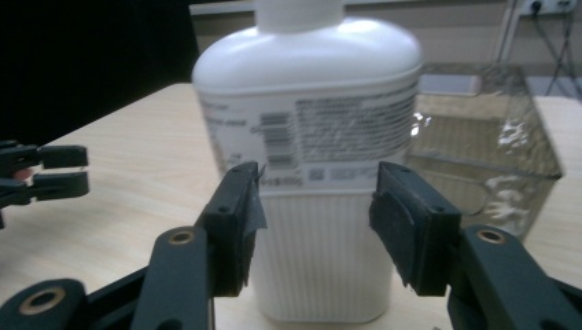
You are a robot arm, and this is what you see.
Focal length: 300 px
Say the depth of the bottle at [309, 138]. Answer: 13.0 cm
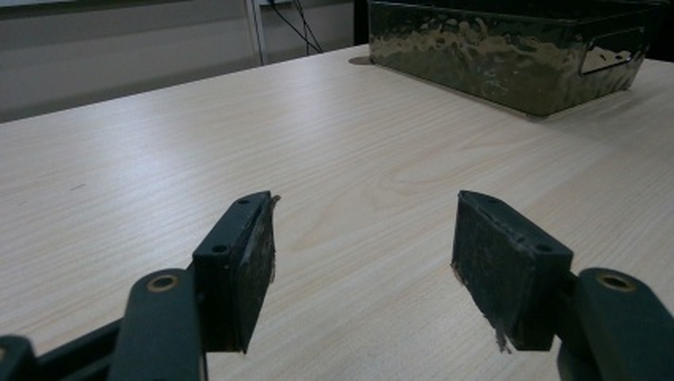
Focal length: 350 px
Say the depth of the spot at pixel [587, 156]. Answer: 26.1 cm
